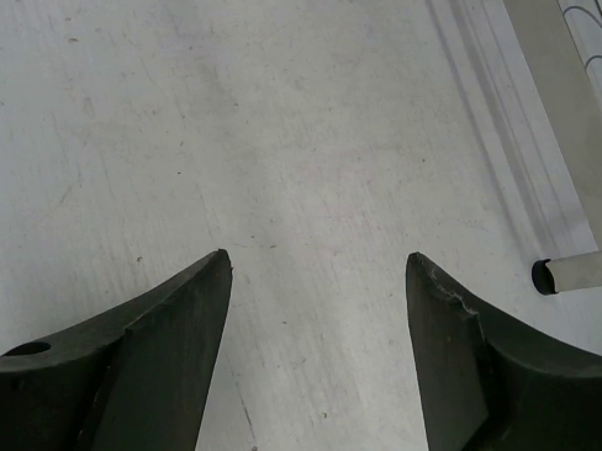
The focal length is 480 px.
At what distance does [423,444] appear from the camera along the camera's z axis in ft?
0.78

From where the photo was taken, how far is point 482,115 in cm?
31.9

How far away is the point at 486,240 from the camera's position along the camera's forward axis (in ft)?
0.96

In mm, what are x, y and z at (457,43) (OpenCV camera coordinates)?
(108, -126, 323)

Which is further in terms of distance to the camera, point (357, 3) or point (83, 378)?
point (357, 3)

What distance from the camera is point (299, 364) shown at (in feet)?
0.71

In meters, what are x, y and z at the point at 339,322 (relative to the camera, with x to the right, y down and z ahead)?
(0.019, 0.046, 0.231)

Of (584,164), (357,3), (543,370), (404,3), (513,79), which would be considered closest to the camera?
(543,370)

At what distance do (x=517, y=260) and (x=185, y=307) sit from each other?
0.25 metres

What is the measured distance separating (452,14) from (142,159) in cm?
24.5

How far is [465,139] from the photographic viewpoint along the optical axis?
0.999 ft

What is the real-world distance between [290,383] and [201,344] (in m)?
0.10

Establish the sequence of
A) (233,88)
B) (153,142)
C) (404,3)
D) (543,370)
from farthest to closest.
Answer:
(404,3), (233,88), (153,142), (543,370)

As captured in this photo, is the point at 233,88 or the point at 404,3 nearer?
the point at 233,88

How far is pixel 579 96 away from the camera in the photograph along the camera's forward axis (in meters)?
0.25

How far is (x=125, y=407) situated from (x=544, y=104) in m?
0.27

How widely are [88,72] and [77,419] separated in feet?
0.57

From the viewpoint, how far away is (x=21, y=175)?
7.25 inches

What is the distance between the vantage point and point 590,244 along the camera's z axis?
344 mm

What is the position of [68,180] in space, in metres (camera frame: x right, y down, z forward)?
(-0.089, -0.017, 0.191)

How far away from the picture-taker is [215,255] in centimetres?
14.3

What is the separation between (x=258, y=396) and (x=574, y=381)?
17.7 cm

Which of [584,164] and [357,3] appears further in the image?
[357,3]
